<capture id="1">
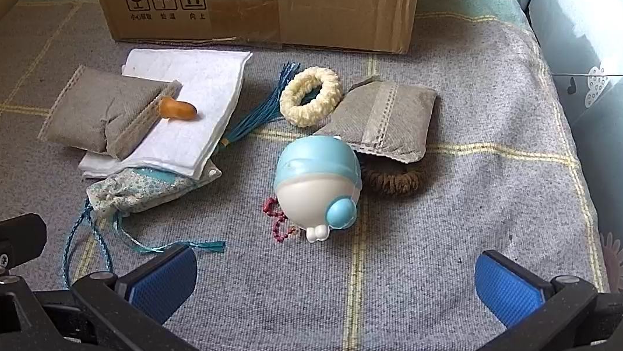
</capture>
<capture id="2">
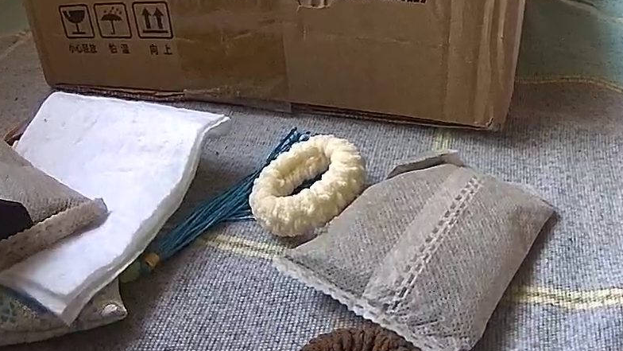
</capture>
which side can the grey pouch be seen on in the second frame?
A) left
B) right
B) right

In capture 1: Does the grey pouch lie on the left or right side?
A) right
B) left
B) left

